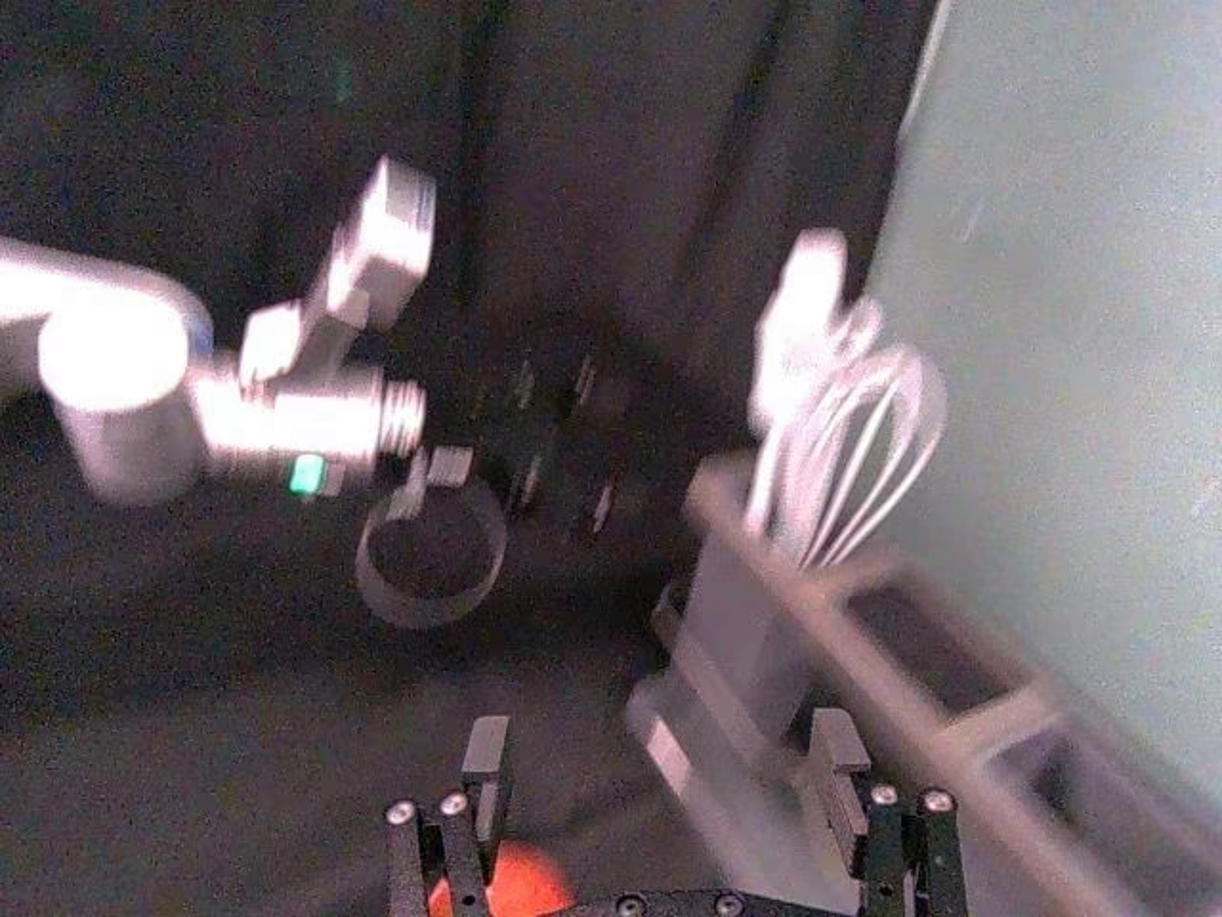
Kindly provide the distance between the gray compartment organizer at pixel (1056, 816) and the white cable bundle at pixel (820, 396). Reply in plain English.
I'd say 0.169 m.
